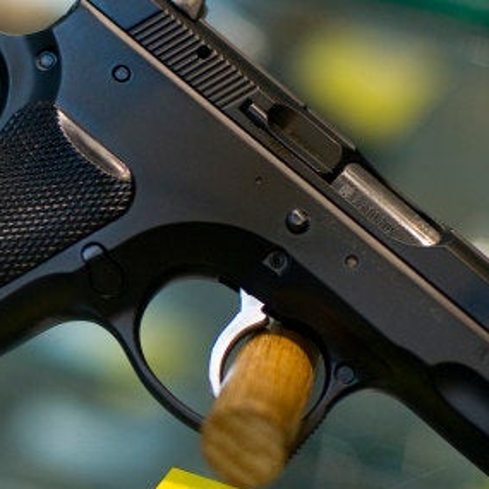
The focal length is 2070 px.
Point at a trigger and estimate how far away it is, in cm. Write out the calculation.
Pixel: (234, 335)
Edges: (210, 386), (256, 299)
Apparent size = √((256 - 210)² + (386 - 299)²) = 98 px
True size ≈ 2.4 cm
Depth = focal length × true size / apparent size = 2070 × 2.4 / 98 = 50.7 cm
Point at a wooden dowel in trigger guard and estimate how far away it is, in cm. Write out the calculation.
Pixel: (259, 409)
Edges: (230, 482), (289, 332)
Apparent size = √((289 - 230)² + (482 - 332)²) = 161 px
True size ≈ 3.6 cm
Depth = focal length × true size / apparent size = 2070 × 3.6 / 161 = 46.3 cm
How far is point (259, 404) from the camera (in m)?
0.453
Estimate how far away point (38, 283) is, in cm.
49.9
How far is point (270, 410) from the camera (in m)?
0.453
